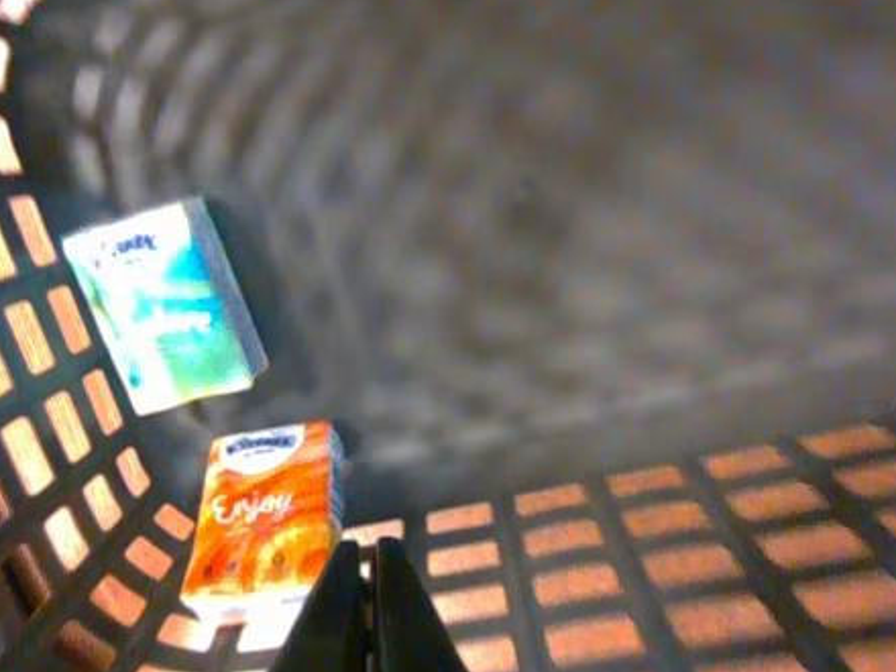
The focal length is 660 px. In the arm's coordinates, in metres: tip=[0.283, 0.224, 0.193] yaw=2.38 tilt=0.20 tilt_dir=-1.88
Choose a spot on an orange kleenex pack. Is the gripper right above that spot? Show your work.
Orange kleenex pack: pixel (271, 501)
Spot straight below the gripper: (412, 311)
Offset right in the image ≈ -0.047 m
Offset up in the image ≈ -0.063 m
Image right, in the arm's axes = (cos(yaw), sin(yaw)) = (cos(2.38), sin(2.38)) = (-0.724, 0.690)
Image up, in the arm's axes = (-sin(yaw), cos(yaw)) = (-0.690, -0.724)
Move = offset right × image right + offset up × image up = -0.047 × (-0.724, 0.690) + (-0.063) × (-0.690, -0.724) = (0.077, 0.013) m
New position = tip + move = (0.283, 0.224) + (0.077, 0.013) = (0.360, 0.237) m
Length of the move = √(0.077² + 0.013²) = 0.078 m
Lined up (within 0.02 m)? 0.078 ≥ 0.02, so no
